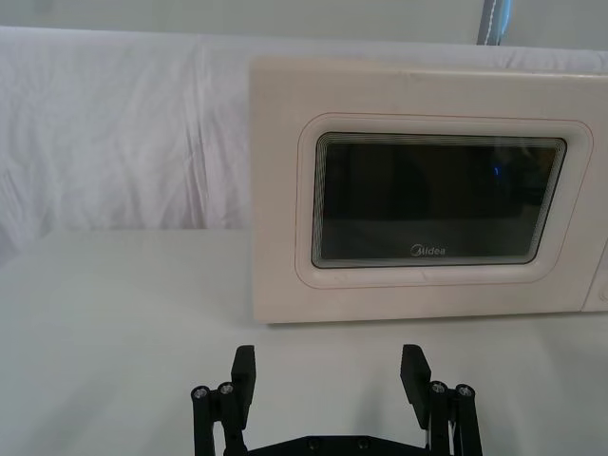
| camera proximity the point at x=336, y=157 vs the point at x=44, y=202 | point at x=336, y=157 |
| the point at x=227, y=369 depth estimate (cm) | 33.8 |
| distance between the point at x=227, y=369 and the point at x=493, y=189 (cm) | 29.2 |
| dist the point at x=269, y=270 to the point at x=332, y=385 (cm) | 11.3 |
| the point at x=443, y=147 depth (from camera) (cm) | 31.9 |
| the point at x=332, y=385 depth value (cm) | 32.0 |
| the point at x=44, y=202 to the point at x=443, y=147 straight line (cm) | 64.9 |
